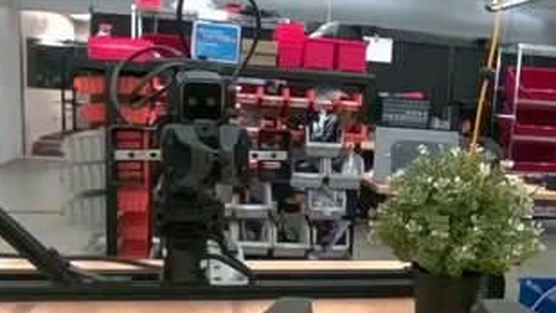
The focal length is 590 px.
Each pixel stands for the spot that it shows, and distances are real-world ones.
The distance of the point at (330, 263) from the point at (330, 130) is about 131 cm.
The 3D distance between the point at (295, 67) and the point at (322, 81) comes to 12 cm.
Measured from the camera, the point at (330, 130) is 217 cm away.
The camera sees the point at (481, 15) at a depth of 497 cm.
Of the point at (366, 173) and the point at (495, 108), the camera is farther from the point at (495, 108).
